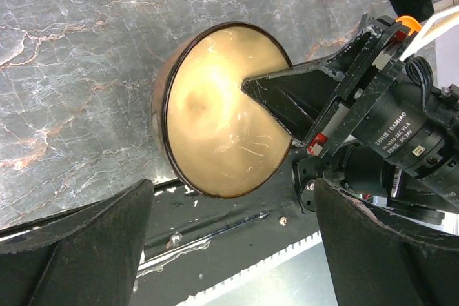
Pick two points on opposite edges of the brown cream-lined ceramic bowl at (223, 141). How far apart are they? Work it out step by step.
True size ≈ 12.4 cm
Edges: (221, 24), (221, 197)
Apparent size = 197 - 24 = 173 px
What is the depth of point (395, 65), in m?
0.16
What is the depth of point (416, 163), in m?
0.19
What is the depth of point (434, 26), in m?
0.16
